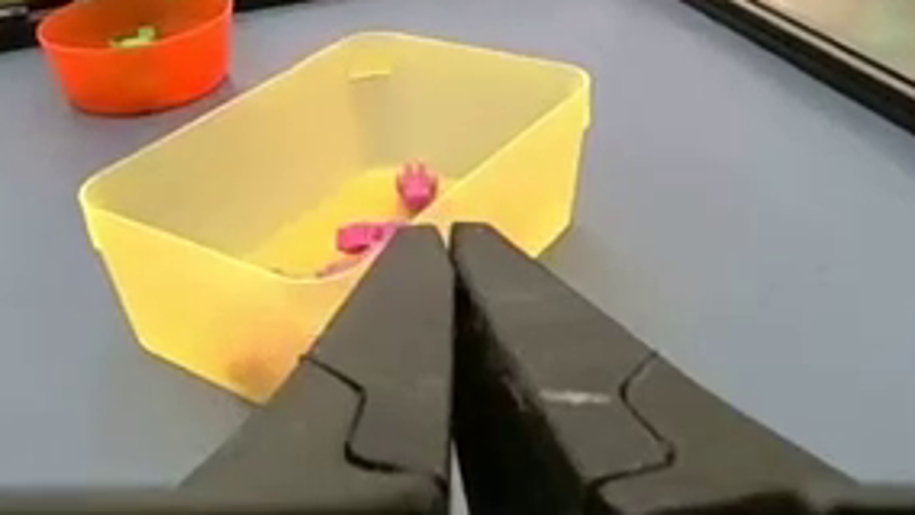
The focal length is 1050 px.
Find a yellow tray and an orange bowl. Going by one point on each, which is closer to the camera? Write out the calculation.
Yellow tray: pixel (220, 210), depth ≈ 44.6 cm
Orange bowl: pixel (120, 82), depth ≈ 59.8 cm
Depths: 44.6 < 59.8
Closer to the camera: yellow tray
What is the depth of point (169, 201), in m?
0.422
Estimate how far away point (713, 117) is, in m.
0.529
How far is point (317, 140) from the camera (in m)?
0.489
